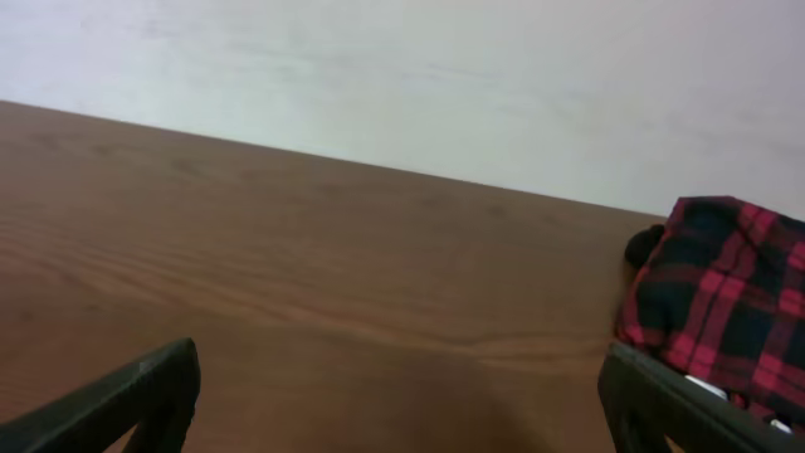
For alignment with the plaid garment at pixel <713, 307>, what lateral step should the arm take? Right by 25.3 cm
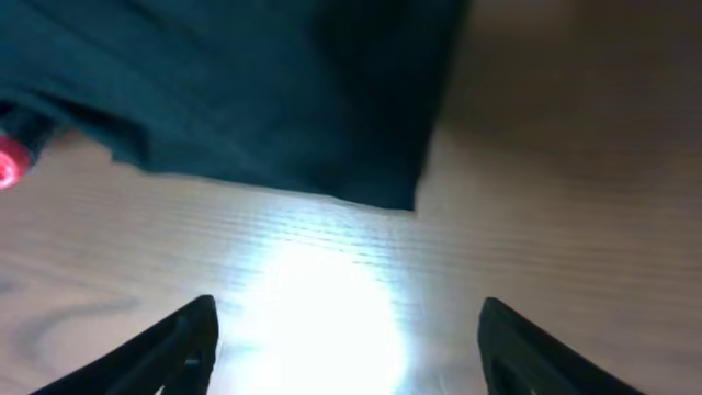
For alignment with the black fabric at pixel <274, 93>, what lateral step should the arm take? Left by 3.5 cm
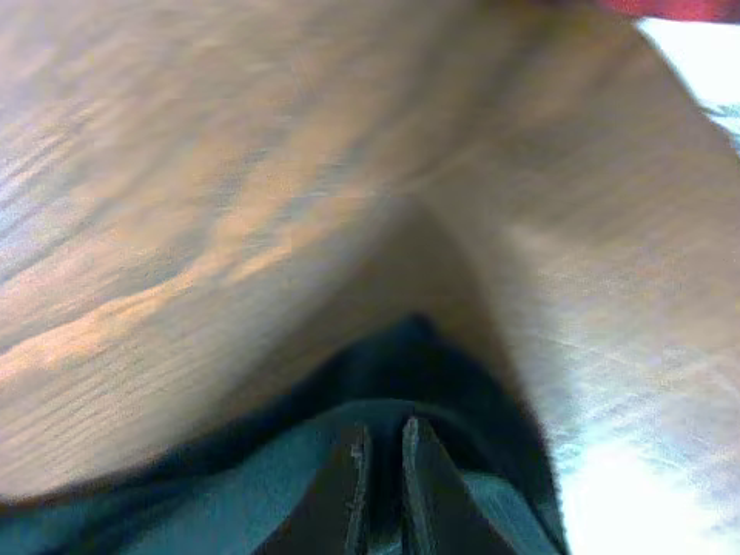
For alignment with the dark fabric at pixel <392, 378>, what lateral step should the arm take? Right by 0.2 cm
